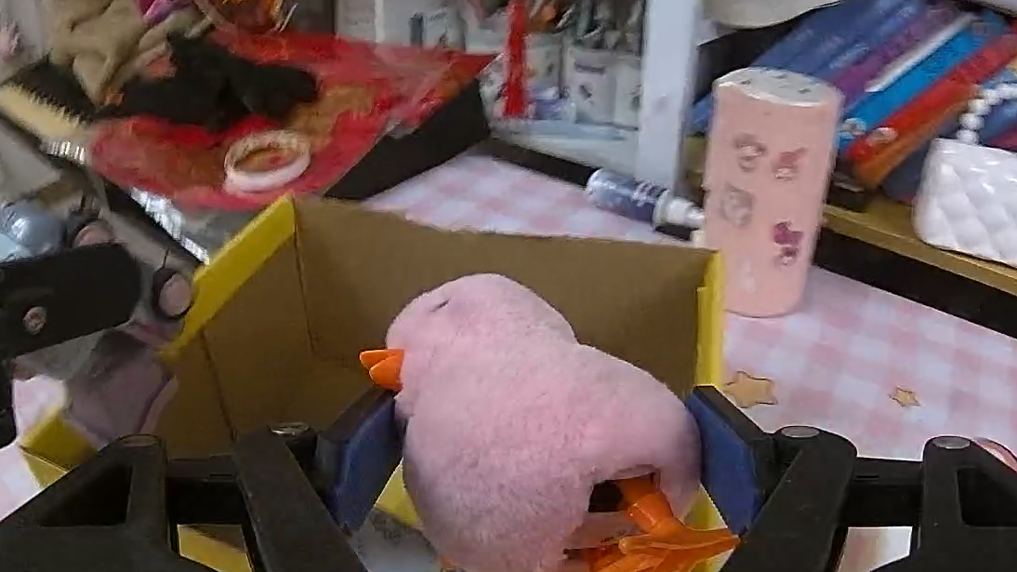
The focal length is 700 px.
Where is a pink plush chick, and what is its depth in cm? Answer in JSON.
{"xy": [521, 417], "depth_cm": 11.4}
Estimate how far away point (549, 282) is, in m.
0.367
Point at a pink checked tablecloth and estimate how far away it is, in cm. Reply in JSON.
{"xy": [865, 352], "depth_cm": 46.8}
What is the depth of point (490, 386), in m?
0.120
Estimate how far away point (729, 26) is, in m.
0.618
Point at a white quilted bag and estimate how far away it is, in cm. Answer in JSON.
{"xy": [990, 193], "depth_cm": 47.9}
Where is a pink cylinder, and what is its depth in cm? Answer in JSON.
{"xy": [767, 193], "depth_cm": 45.8}
